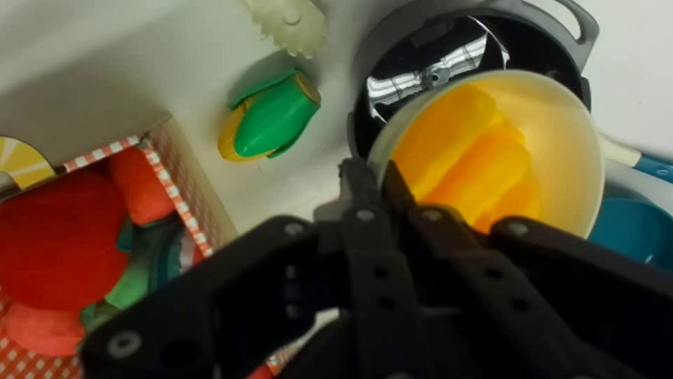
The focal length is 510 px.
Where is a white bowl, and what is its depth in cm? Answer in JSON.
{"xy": [566, 154], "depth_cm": 19.0}
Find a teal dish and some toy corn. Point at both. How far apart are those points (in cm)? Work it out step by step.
Teal dish: pixel (638, 235), depth ≈ 38.2 cm
Toy corn: pixel (273, 120), depth ≈ 32.2 cm
Gap across the image ≈ 28.3 cm
Depth gap = 38.2 − 32.2 = 6.0 cm
Total distance = √(gap across the image² + depth gap²) = √(28.3² + 6.0²) = 28.9 cm
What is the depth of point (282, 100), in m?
0.319
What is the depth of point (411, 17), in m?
0.280
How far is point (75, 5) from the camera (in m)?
0.336
